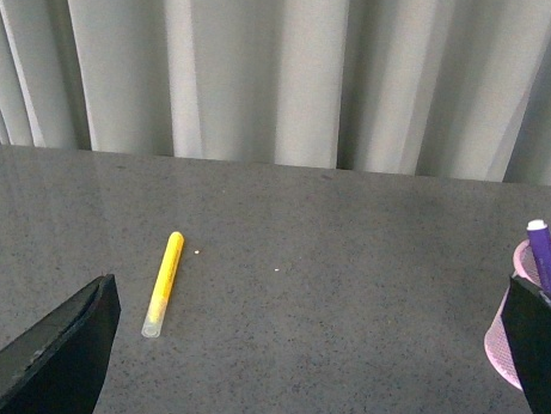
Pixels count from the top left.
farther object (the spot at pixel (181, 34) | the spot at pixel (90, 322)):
The spot at pixel (181, 34)
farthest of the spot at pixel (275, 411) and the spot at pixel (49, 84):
The spot at pixel (49, 84)
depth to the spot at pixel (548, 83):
62.8 centimetres
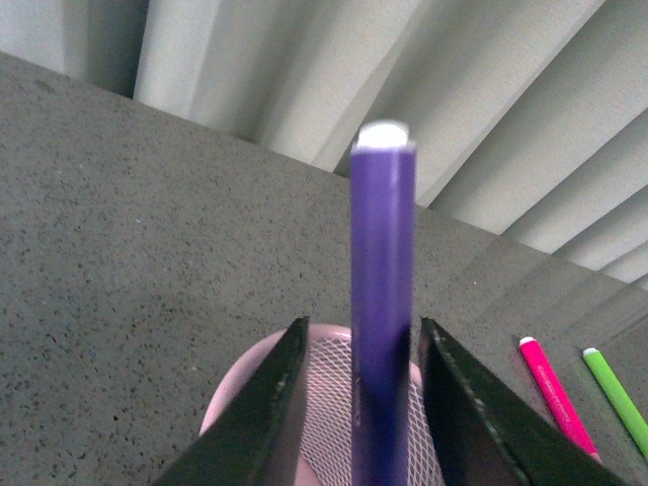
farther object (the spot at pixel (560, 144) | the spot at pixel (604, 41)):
The spot at pixel (560, 144)
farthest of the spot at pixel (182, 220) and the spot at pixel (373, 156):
The spot at pixel (182, 220)
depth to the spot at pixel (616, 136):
44.7 centimetres
